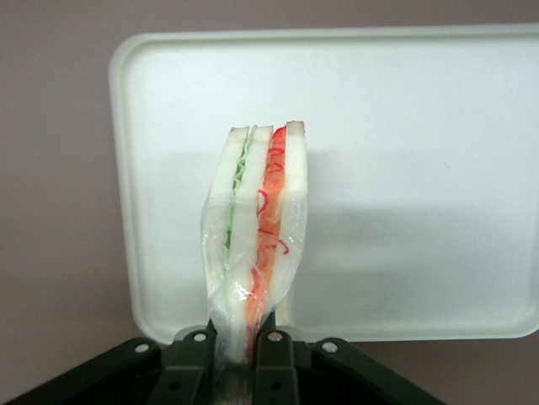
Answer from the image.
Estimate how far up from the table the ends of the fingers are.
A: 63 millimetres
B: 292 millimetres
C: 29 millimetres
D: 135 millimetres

D

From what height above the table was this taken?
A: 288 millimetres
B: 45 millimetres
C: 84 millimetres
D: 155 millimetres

A

